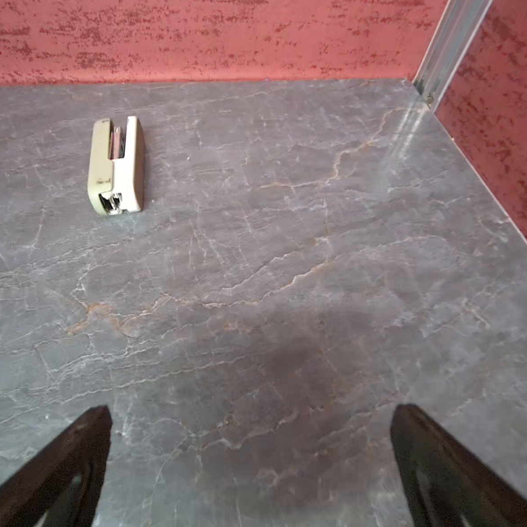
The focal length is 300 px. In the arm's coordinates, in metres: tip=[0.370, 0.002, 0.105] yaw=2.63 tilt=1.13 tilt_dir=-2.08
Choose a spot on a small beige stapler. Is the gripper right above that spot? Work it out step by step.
Small beige stapler: pixel (117, 160)
Going straight down, the gripper lands at: (247, 459)
Gap right in the image ≈ -0.114 m
Gap up in the image ≈ 0.199 m
Image right, in the arm's axes = (cos(yaw), sin(yaw)) = (cos(2.63), sin(2.63)) = (-0.872, 0.490)
Image up, in the arm's axes = (-sin(yaw), cos(yaw)) = (-0.490, -0.872)
Move = gap right · image right + gap up · image up = -0.114 · (-0.872, 0.490) + 0.199 · (-0.490, -0.872) = (0.002, -0.229) m
New position = tip + move = (0.370, 0.002) + (0.002, -0.229) = (0.372, -0.227) m
Distance to move = √(0.002² + (-0.229)²) = 0.229 m
Lined up (within 0.02 m)? 0.229 ≥ 0.02, so no
